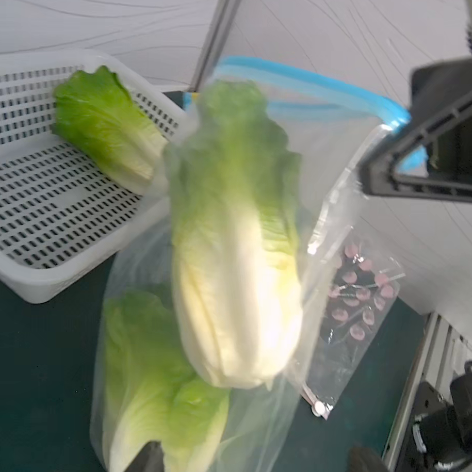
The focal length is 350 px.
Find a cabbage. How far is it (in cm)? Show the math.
Pixel: (102, 121)
Edge pixels: (87, 155), (132, 101)
Apparent span = sqrt((132 - 87)^2 + (155 - 101)^2) = 70 px
Real span: about 9.3 cm
Depth = focal length * real span / apparent span = 350 * 9.3 / 70 = 46.5 cm
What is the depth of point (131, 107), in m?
0.48
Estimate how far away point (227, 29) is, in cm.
76.5
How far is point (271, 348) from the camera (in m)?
0.15
